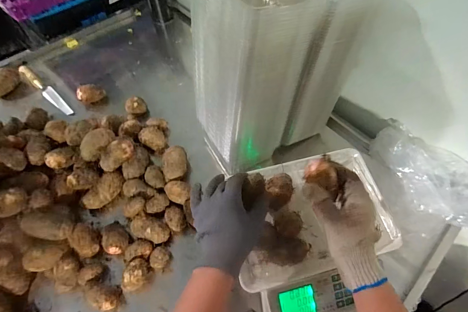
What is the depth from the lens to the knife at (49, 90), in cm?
73.5
